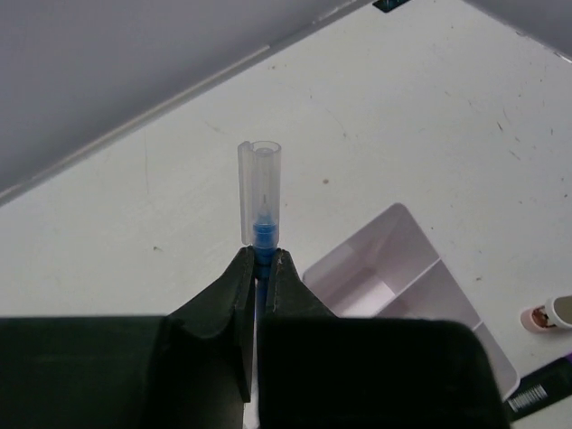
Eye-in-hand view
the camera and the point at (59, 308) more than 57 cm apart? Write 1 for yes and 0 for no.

0

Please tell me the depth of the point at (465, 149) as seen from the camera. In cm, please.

43.3 cm

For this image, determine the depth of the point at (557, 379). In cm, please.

30.3 cm

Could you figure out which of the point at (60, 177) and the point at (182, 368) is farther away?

the point at (60, 177)

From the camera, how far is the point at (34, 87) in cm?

37.9 cm

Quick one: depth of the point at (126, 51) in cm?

41.7 cm

